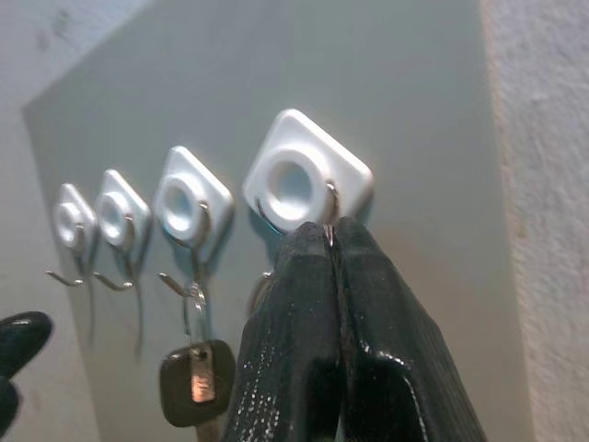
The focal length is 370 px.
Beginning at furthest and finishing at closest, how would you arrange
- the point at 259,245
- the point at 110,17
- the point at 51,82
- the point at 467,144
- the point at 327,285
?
the point at 51,82
the point at 110,17
the point at 259,245
the point at 467,144
the point at 327,285

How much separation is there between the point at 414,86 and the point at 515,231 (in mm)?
46

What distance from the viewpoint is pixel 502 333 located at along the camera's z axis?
97 mm

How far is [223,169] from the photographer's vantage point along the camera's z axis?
0.15m

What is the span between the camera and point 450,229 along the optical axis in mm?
99

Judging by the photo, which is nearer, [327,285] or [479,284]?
[327,285]

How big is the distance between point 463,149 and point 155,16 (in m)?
0.14

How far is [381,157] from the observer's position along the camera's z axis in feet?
0.35

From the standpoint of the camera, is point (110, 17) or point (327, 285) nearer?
point (327, 285)

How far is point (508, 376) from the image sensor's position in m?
0.10

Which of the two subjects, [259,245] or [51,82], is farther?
[51,82]

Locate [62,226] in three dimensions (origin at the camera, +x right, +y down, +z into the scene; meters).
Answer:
(-0.145, 0.008, 0.229)

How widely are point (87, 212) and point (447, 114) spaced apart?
0.20 m

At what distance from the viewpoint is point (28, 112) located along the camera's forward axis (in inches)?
9.62

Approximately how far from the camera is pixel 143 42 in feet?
0.54

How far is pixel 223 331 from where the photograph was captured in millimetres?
159

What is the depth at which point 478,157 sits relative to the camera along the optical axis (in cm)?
9.3

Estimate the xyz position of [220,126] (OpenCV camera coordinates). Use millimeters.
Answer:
(-29, -35, 144)

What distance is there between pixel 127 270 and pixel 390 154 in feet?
0.50

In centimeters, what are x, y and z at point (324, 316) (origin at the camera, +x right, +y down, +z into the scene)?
(0.5, 1.7, 6.3)

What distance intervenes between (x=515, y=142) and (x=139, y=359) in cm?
20.0

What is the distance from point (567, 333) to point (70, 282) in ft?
0.85

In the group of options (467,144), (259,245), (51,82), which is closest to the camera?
(467,144)
